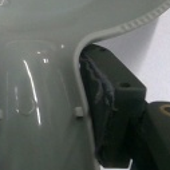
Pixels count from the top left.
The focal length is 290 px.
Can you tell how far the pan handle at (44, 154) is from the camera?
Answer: about 8.1 cm
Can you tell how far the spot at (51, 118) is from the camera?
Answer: about 8.6 cm
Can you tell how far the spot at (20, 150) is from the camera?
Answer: about 8.0 cm
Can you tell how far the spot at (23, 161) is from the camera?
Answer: about 7.8 cm
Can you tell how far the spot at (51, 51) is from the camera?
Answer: about 9.9 cm
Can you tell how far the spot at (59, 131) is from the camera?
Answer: about 8.5 cm
